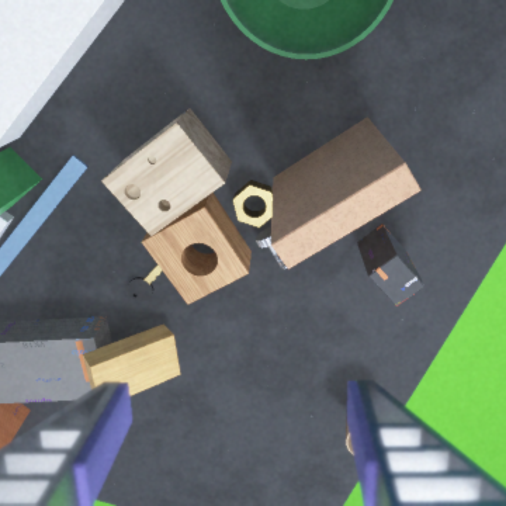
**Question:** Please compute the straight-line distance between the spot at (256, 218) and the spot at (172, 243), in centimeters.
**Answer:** 7.2 cm

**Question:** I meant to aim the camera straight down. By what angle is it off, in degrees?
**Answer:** 25 degrees

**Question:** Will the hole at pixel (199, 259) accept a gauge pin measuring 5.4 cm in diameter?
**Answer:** no

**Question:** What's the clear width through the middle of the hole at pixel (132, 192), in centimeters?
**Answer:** 1.2 cm

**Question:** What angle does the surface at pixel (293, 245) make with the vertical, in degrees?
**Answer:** 90 degrees

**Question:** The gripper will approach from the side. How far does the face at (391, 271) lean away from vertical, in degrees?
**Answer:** 89 degrees

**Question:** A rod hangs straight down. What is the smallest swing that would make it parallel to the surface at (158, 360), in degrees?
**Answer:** 55 degrees

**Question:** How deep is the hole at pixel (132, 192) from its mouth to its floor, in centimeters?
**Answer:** 0.6 cm

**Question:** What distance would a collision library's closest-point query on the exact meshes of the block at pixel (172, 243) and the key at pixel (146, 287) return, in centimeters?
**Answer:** 0.5 cm

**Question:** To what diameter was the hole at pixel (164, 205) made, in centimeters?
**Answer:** 1.0 cm

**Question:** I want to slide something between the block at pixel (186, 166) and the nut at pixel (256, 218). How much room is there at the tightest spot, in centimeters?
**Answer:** 2.1 cm

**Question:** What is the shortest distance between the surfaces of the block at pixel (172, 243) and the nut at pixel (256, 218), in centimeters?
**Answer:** 1.0 cm

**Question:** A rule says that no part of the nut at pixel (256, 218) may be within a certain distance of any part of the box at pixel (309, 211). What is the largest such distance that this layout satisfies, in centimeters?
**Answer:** 0.6 cm

